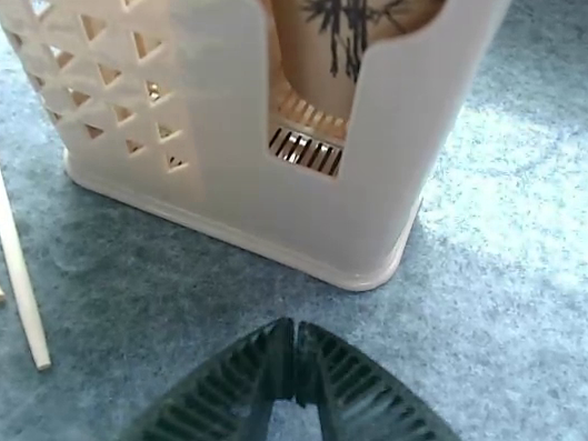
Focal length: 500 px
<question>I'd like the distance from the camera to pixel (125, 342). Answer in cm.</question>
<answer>17.0 centimeters</answer>
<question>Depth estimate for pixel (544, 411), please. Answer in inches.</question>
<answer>6.5 inches</answer>
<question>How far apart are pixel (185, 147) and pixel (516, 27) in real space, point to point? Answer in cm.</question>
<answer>23.1 centimeters</answer>
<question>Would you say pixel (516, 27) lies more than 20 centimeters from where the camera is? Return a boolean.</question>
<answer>true</answer>
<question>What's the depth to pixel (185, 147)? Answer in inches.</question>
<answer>6.4 inches</answer>
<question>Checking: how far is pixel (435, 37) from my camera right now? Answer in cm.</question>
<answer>9.8 centimeters</answer>
